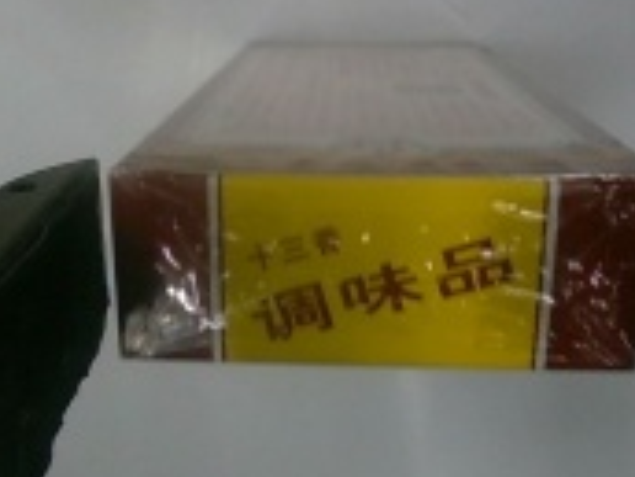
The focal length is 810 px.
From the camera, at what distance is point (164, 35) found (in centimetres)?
20.0

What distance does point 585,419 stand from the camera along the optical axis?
23.1 centimetres

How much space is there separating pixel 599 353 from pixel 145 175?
54mm

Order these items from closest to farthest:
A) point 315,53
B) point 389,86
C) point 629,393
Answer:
point 389,86 → point 315,53 → point 629,393

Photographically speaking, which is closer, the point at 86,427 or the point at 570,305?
the point at 570,305

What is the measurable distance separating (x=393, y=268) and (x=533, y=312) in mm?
16

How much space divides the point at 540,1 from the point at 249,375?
127mm

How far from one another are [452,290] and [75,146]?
0.147 meters

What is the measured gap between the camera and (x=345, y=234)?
0.087 metres

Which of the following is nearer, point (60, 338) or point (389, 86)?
point (60, 338)

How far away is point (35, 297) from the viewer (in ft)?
0.258

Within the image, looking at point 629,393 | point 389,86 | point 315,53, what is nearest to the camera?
point 389,86

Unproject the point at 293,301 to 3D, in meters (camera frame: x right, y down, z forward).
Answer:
(-0.003, 0.007, 0.090)

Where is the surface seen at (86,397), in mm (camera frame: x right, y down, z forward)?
(-66, 45, 234)

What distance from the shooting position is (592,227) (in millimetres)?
86

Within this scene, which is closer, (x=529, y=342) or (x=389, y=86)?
(x=529, y=342)

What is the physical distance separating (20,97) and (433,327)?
0.506 ft

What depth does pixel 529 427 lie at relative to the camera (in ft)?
0.761

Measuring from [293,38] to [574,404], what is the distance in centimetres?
12.7

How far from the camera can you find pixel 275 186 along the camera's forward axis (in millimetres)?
86

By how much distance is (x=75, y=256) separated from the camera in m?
0.089

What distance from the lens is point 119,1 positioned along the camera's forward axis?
0.197m

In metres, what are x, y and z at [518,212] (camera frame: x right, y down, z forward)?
(0.021, -0.003, 0.086)
